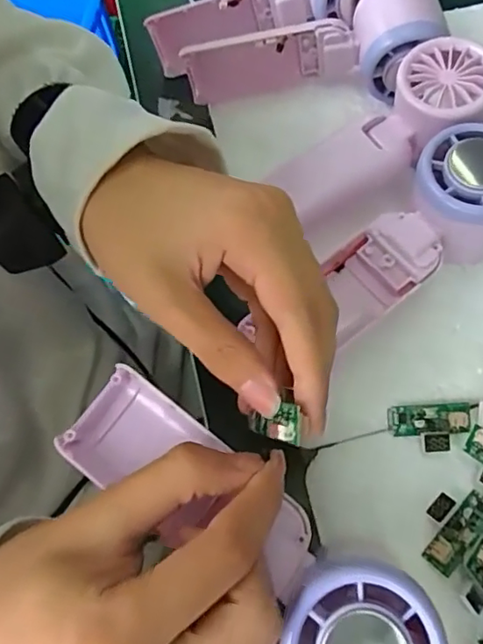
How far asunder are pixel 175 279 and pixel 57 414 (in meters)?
0.195

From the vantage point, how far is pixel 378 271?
272 mm

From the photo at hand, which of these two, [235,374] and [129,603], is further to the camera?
[235,374]

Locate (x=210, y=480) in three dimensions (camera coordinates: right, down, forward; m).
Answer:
(-0.010, 0.058, 0.207)

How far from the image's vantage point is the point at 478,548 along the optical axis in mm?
224

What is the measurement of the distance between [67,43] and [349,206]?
0.177 metres

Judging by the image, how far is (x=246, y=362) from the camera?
214mm

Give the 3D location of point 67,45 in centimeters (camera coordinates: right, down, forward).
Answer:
(-9.3, -15.1, 28.9)

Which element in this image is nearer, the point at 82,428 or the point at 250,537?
the point at 250,537

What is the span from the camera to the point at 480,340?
275 millimetres

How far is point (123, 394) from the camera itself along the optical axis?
242 mm

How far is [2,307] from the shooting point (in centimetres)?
33.0

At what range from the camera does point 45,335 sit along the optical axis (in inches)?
14.12

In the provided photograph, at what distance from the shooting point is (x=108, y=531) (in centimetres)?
20.0

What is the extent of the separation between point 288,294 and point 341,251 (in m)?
0.090

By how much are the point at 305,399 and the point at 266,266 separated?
5.3 centimetres

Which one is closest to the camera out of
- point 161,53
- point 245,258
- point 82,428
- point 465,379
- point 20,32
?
point 245,258

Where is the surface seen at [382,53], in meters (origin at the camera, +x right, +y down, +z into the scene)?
(0.085, -0.160, 0.302)

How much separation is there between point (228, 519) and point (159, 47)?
0.318m

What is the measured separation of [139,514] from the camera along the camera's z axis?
202 millimetres

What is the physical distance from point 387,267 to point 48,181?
0.169 metres

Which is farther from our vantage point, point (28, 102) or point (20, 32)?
point (20, 32)

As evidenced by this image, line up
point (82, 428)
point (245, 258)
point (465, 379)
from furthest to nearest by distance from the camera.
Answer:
point (465, 379), point (82, 428), point (245, 258)
